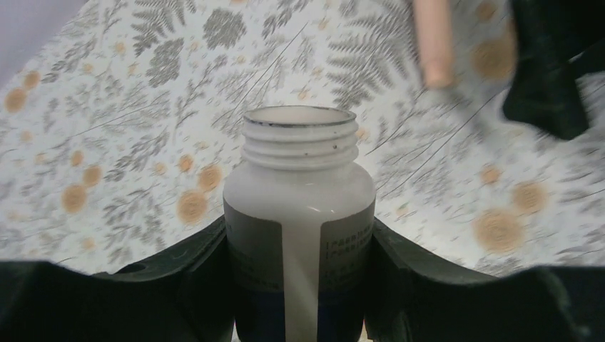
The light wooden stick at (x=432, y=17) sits 30.0 centimeters from the camera.
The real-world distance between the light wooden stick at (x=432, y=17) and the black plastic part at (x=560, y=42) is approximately 14.8 centimeters.
